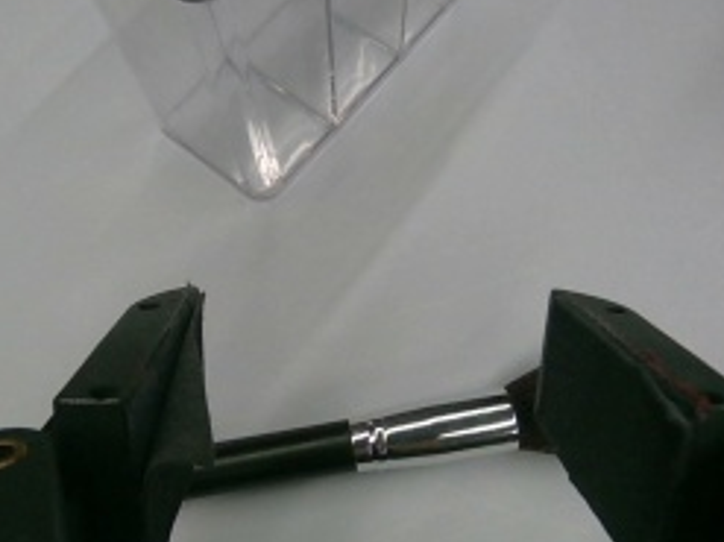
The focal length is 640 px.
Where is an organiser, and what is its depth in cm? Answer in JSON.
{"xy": [262, 33], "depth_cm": 17.0}
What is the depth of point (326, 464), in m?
0.20
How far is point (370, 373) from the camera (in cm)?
21.8
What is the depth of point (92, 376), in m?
0.07
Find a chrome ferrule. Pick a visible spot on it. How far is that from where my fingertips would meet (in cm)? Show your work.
Where the fingertips would meet: at (365, 347), depth ≈ 11.4 cm
Chrome ferrule: at (411, 437), depth ≈ 19.5 cm
Ahead = object depth − fingertip depth = 19.5 − 11.4 = 8.1 cm
Right of the fingertips ≈ 2.1 cm
Down from the fingertips ≈ 3.3 cm
Total distance = √(ahead² + right² + down²) = √(8.1² + 2.1² + 3.3²) = 9.0 cm
